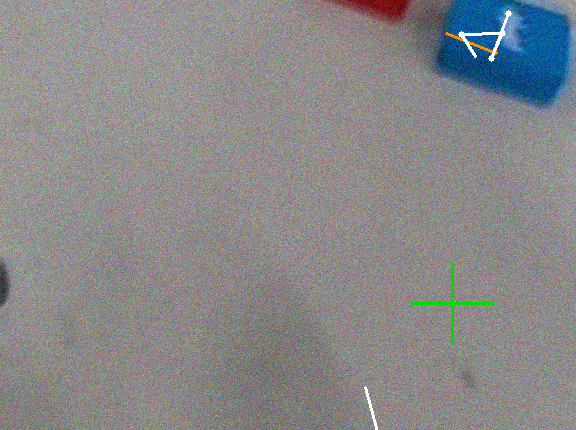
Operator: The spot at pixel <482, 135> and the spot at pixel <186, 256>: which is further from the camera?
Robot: The spot at pixel <482, 135>
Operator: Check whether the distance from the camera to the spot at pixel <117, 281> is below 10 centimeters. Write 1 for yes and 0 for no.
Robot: 0
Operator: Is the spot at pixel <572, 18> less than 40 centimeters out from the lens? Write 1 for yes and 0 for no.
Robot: 1
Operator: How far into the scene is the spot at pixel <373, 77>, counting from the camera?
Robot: Approximately 23.7 centimeters
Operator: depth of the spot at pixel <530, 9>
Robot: Approximately 25.4 centimeters
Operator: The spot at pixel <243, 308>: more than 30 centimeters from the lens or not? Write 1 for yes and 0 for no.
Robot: 0
